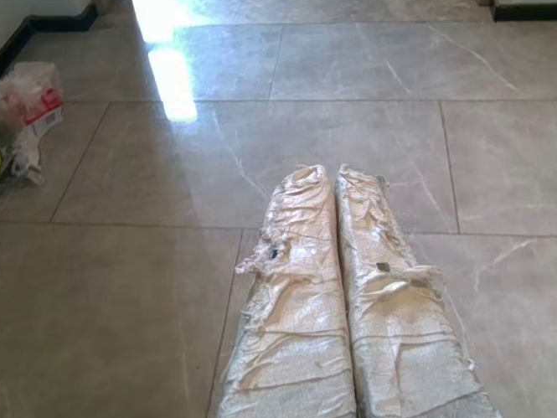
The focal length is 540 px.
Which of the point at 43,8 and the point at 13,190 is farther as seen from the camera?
the point at 43,8

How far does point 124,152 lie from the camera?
1.243 m

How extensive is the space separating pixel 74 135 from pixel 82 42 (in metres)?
0.437

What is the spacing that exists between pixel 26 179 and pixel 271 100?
1.929 feet

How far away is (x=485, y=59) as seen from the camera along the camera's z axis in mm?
1373

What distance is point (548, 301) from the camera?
88.0 centimetres

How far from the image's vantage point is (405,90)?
1.308m

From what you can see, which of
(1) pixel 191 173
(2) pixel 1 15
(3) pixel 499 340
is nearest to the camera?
(3) pixel 499 340

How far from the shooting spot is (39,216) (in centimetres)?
113.5

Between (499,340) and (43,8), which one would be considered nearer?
(499,340)

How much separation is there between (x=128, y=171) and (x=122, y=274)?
0.955 ft

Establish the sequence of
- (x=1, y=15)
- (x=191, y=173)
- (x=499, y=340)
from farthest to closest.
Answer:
(x=1, y=15), (x=191, y=173), (x=499, y=340)

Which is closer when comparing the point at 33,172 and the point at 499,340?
the point at 499,340

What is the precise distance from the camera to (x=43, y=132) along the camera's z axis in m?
1.302

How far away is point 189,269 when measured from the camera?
3.262ft

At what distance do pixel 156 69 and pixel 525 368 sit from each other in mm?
1141

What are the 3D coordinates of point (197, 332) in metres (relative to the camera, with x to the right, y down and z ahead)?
(-0.136, 0.207, 0.900)

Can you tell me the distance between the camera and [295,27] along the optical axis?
156.1cm

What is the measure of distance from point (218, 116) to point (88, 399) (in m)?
0.704

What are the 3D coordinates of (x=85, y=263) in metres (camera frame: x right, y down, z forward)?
(-0.370, 0.105, 1.035)

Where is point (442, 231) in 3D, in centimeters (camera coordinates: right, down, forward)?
(30.3, 4.3, 100.0)

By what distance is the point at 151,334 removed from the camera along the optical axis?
0.906 m

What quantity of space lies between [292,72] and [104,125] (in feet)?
1.597
